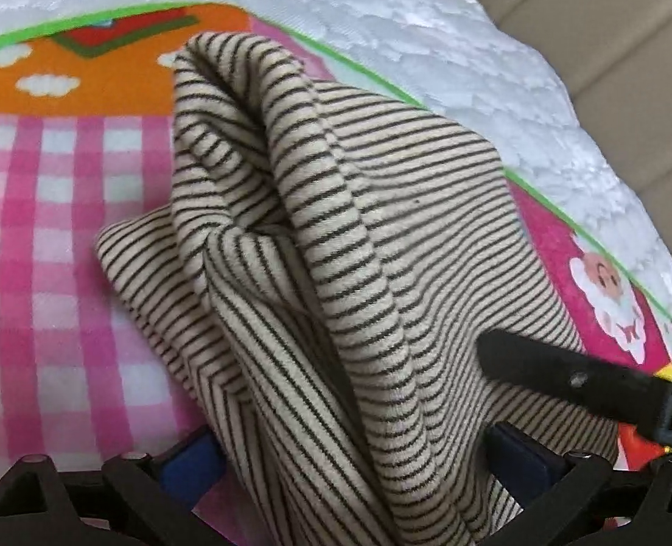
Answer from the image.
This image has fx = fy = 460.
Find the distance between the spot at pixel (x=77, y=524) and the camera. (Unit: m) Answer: 0.061 m.
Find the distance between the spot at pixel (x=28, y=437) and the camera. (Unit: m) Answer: 0.106 m.
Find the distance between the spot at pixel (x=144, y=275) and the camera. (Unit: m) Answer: 0.132 m.
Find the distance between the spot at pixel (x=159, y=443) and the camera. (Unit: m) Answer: 0.130 m.
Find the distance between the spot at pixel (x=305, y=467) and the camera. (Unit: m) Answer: 0.107 m.
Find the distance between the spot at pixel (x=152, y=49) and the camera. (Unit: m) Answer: 0.211 m.
